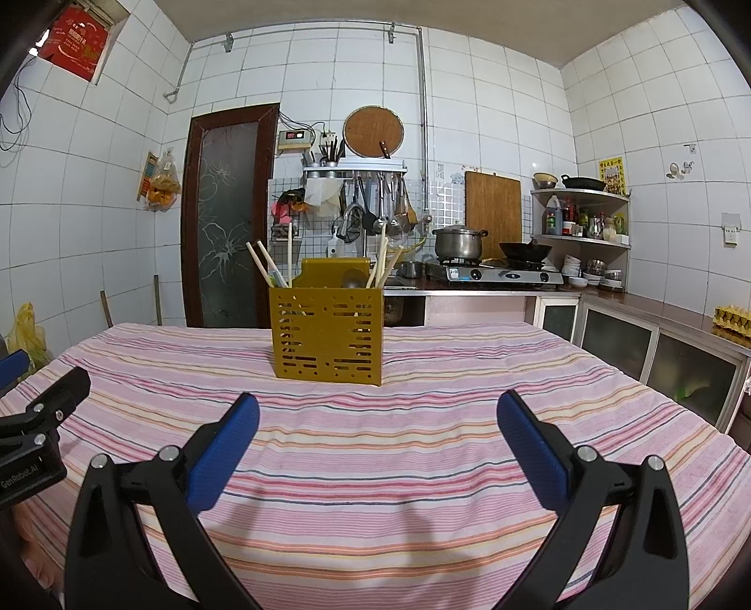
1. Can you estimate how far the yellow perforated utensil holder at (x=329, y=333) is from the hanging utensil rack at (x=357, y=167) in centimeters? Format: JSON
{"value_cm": 143.1}
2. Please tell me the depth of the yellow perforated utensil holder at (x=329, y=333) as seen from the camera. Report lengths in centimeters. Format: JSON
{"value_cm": 37.5}
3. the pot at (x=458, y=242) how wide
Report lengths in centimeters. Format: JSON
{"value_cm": 24.2}
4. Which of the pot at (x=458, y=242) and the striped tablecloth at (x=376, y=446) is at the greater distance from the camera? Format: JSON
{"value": "pot"}
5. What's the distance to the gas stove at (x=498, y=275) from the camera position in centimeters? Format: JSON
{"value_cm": 129.3}
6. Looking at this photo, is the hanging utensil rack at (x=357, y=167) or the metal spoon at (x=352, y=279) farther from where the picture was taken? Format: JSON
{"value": "hanging utensil rack"}
